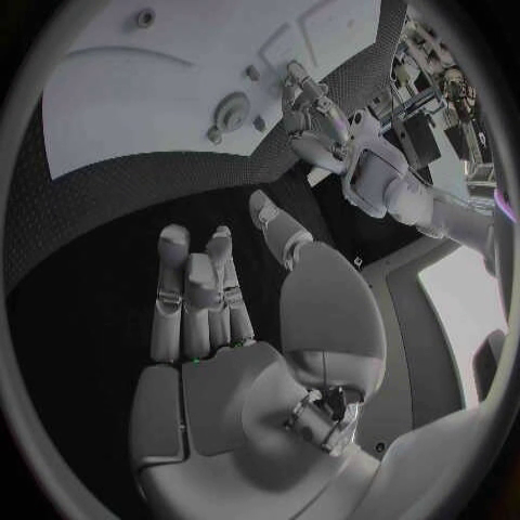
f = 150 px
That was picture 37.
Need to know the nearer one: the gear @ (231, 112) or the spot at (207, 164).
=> The gear @ (231, 112)
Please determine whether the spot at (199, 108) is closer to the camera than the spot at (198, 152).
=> Yes
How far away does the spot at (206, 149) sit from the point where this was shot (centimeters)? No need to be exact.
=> 23 cm
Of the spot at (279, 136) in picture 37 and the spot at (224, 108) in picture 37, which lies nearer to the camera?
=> The spot at (224, 108) in picture 37
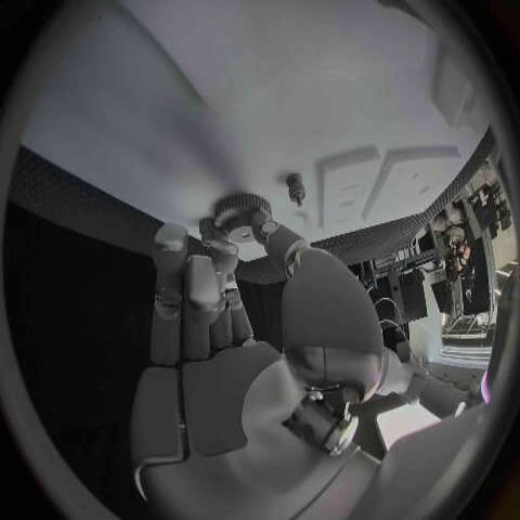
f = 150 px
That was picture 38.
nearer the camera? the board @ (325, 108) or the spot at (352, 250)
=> The board @ (325, 108)
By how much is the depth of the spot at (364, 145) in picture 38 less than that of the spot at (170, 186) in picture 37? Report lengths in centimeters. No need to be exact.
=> 17 cm
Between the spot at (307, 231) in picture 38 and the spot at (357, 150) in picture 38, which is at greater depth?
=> The spot at (307, 231) in picture 38
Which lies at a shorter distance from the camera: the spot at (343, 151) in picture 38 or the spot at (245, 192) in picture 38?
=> The spot at (343, 151) in picture 38
